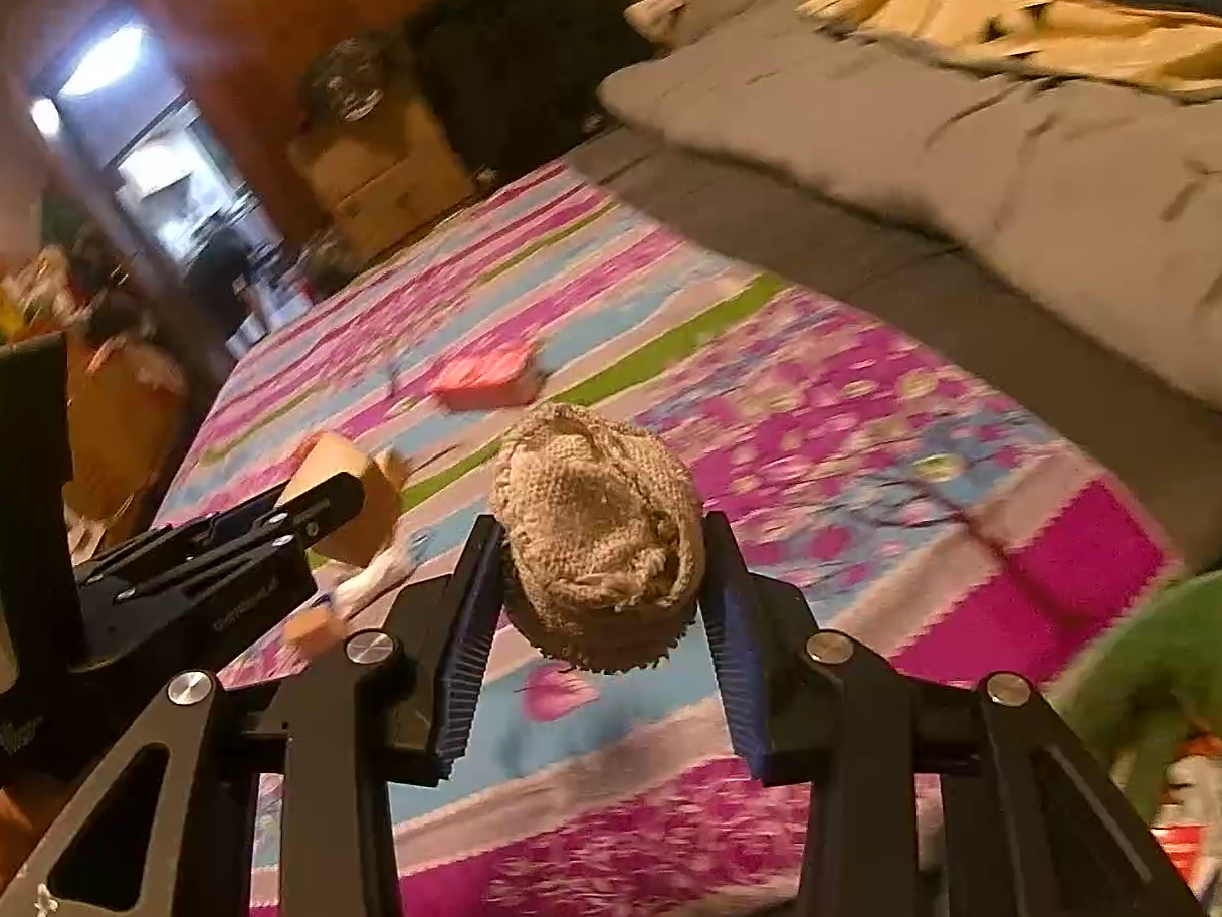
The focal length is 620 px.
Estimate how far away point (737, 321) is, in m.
0.588
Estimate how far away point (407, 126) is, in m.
1.685
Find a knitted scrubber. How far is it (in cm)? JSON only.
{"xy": [601, 542], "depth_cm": 10.8}
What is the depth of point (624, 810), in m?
0.265
